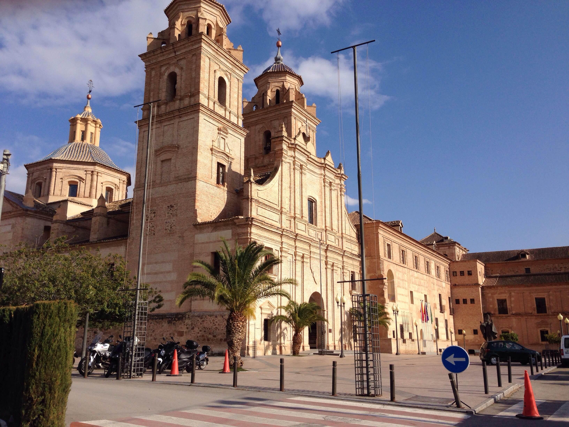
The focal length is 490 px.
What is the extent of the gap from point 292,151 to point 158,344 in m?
17.0

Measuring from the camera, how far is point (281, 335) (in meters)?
31.9

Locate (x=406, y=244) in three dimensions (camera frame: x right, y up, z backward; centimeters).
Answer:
(1264, -325, -5138)

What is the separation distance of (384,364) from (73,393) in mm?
18816

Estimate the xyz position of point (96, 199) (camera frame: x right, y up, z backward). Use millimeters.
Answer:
(-18764, 1348, -49375)

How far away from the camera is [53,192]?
48.8 meters

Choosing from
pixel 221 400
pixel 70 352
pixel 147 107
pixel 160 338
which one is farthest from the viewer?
pixel 147 107

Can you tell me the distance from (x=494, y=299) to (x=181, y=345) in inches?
1884

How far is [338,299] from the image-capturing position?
37719 millimetres

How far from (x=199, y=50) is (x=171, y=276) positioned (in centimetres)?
1607

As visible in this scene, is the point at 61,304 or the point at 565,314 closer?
the point at 61,304

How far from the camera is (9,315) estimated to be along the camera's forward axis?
8.16 m

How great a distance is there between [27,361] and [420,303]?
1920 inches

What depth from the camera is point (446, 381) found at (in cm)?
1670

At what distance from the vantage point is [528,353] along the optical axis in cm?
2544

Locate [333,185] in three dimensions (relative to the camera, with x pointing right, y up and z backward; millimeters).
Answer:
(4216, 2406, -42812)

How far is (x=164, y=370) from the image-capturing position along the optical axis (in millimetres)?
20219

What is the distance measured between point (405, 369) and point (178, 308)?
47.4ft

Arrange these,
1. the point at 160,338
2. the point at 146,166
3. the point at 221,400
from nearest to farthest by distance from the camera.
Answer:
the point at 221,400 → the point at 146,166 → the point at 160,338

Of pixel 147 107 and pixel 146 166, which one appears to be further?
pixel 147 107

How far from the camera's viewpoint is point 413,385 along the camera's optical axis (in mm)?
15352

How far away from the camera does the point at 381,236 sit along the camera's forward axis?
4544 centimetres

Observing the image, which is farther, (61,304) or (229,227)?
(229,227)
